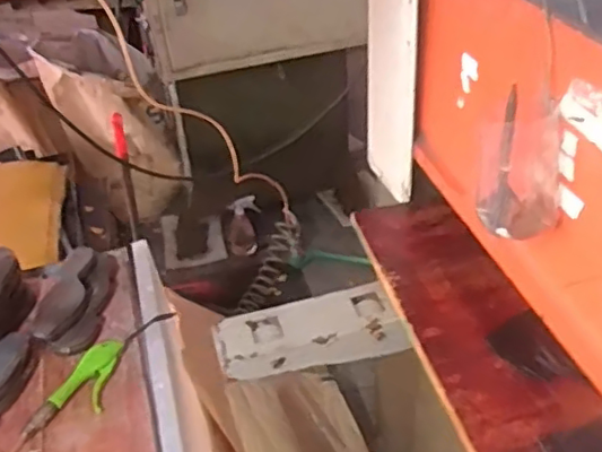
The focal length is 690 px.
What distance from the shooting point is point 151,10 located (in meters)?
1.576

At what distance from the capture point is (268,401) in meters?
1.236

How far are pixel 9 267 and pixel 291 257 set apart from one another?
1156 mm

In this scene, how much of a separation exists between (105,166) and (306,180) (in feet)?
2.291

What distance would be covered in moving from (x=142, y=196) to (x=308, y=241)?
620 millimetres

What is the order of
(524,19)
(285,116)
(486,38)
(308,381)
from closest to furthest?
(524,19) → (486,38) → (308,381) → (285,116)

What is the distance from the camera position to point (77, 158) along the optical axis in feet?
7.714

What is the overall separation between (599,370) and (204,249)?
1.876 m

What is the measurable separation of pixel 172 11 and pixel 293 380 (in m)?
0.872

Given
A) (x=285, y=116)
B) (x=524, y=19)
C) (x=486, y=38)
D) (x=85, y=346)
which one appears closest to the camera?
(x=524, y=19)

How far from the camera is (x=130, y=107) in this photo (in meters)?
2.348

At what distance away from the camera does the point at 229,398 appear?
118.6 centimetres

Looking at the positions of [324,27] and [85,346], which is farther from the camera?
[324,27]

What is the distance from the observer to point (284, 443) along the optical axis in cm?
117.7

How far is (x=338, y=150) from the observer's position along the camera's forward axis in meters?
2.364

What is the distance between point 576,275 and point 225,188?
167.8 cm

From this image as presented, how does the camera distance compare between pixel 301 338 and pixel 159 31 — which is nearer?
pixel 301 338

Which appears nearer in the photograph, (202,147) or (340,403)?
(340,403)

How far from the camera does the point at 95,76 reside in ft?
7.363

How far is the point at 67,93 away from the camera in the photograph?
7.401ft

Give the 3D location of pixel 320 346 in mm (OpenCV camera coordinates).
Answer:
(22, 137, 793)

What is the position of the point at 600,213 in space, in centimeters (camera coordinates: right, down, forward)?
(25.2, -1.1, 57.9)

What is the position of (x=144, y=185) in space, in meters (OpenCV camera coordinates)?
(-0.558, -0.143, 2.446)
